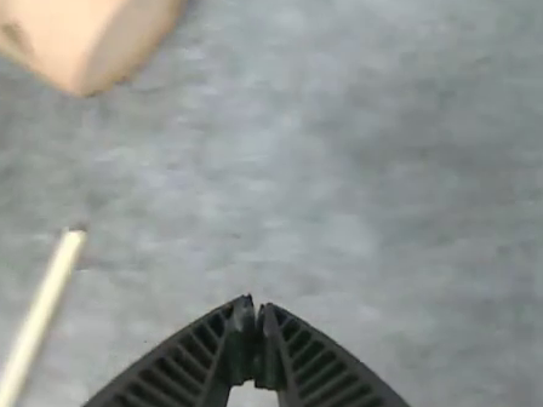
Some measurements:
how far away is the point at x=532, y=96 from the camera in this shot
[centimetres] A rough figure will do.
19cm

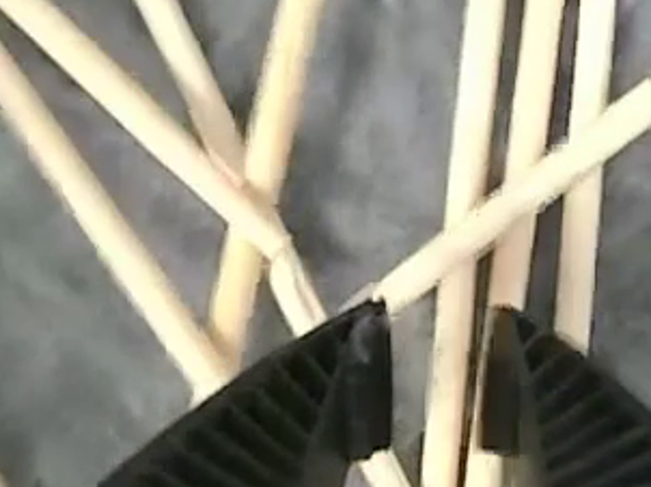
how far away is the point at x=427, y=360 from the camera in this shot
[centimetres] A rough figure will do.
16cm

